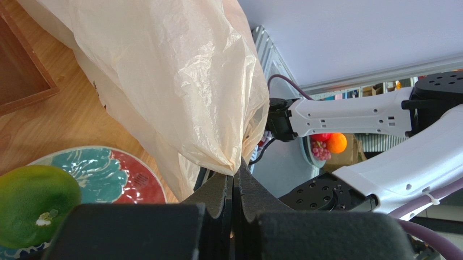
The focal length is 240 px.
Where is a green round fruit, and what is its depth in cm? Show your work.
Position in the image: (41, 195)
Edge pixels: (40, 165), (40, 243)
Size in pixels = 243 - 165 = 78 px
Actual size ~ 7.0 cm
Depth = focal length * actual size / size in pixels = 240 * 7.0 / 78 = 21.5 cm
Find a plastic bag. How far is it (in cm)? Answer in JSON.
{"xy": [166, 54], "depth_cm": 12.0}
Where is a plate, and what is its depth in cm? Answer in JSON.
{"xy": [116, 179], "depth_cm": 31.5}
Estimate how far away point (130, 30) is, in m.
0.128
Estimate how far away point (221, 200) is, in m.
0.082
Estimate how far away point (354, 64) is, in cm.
72.3
